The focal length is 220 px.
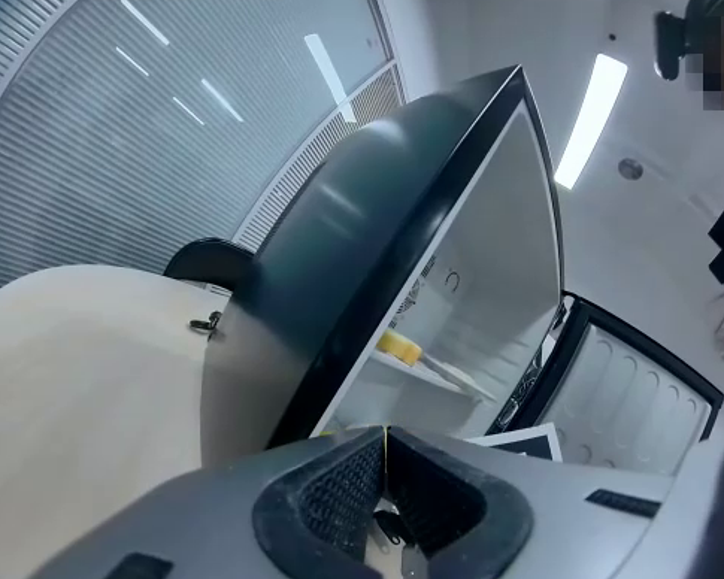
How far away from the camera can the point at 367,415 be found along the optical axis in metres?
0.416

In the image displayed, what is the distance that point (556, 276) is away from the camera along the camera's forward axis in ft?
0.906

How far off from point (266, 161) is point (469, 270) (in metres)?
1.052

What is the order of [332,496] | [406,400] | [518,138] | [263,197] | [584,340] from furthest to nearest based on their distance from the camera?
[263,197]
[406,400]
[584,340]
[518,138]
[332,496]

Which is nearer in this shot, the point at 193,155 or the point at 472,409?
the point at 472,409

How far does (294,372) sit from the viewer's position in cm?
11.1

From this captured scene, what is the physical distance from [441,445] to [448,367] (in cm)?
24.8

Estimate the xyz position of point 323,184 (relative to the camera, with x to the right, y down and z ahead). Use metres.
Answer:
(-0.048, -0.130, 0.267)

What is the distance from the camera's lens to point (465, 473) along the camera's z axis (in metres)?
0.052

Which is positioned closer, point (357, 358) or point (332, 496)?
point (332, 496)

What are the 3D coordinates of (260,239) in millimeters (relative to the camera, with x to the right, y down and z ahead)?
(-526, -264, 1129)

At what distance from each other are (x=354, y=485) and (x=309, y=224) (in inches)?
8.10

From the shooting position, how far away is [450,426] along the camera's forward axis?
355mm

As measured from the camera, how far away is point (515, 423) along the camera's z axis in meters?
0.284

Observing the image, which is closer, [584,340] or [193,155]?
[584,340]

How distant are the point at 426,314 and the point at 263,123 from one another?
1.089m

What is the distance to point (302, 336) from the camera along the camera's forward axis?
123mm

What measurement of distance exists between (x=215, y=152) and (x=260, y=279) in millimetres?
944

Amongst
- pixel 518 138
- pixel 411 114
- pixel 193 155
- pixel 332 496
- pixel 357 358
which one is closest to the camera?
pixel 332 496

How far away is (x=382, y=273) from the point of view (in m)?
0.108

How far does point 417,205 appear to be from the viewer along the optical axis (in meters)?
0.108

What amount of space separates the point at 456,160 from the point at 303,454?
0.517 ft

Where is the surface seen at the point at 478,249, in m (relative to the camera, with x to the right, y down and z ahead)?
(0.202, -0.072, 0.364)
